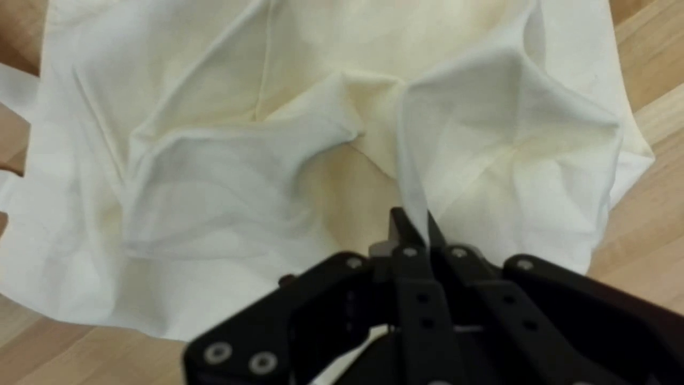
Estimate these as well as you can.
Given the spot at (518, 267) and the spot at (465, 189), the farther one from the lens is the spot at (465, 189).
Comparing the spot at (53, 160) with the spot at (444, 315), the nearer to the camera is the spot at (444, 315).
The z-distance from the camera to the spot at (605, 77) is 189 millimetres.
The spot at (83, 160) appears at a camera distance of 203 millimetres.
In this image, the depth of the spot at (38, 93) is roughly 192 millimetres.
